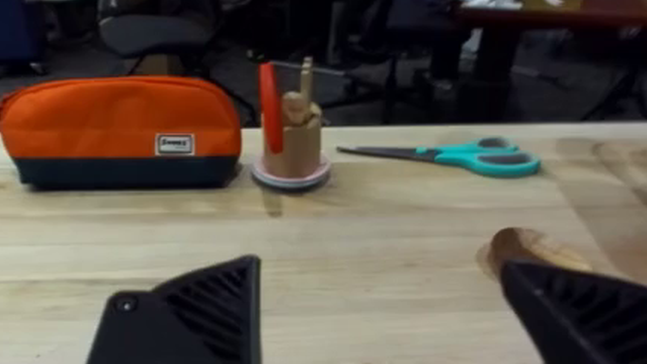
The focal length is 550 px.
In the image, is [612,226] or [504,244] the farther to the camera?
[612,226]

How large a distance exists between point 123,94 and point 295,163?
0.578 feet

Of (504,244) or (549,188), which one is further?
(549,188)

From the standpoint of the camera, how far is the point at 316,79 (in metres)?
3.23

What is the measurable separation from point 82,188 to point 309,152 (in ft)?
0.75

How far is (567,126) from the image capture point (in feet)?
2.34

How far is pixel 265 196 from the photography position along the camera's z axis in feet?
1.77

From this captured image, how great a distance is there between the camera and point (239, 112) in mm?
2687

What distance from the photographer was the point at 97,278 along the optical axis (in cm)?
42.4

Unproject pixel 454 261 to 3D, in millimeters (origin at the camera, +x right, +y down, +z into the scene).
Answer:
(109, 67, 474)

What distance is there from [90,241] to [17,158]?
132mm

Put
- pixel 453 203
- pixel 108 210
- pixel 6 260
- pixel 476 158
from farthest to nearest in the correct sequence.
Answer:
pixel 476 158
pixel 453 203
pixel 108 210
pixel 6 260

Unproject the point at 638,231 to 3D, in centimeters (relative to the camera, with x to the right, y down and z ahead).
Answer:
(28.0, 4.6, 53.0)

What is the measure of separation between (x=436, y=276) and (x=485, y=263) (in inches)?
1.89

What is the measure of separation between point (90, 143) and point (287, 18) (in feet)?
10.98

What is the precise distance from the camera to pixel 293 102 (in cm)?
50.1

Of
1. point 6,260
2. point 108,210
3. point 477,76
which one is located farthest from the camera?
point 477,76

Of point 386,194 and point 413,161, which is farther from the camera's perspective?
point 413,161

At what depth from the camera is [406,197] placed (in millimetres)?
556

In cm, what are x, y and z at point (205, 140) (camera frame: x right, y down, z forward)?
(-11.5, -4.1, 53.6)

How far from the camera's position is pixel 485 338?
0.40 meters

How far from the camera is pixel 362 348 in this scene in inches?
15.15

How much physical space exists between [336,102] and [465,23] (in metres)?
1.25
